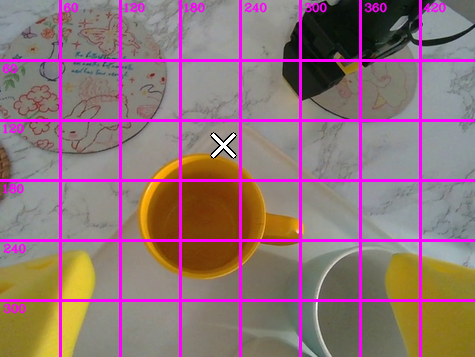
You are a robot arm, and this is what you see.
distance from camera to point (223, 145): 12.1 inches
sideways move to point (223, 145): 0.7 inches left
